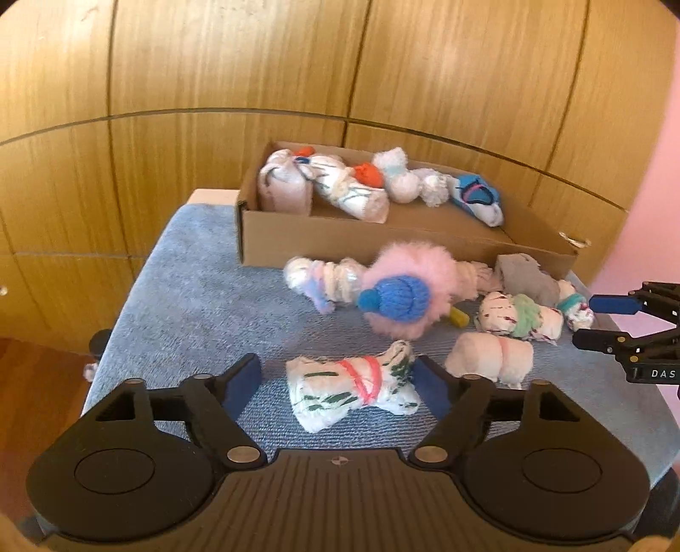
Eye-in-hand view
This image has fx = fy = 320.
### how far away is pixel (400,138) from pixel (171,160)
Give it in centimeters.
30.6 centimeters

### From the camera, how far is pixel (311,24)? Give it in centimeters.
28.2 centimeters

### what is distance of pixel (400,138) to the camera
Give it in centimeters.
38.7 centimeters

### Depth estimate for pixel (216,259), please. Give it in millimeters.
226 millimeters

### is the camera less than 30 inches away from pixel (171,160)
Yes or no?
Yes

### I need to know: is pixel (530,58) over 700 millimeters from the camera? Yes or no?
No

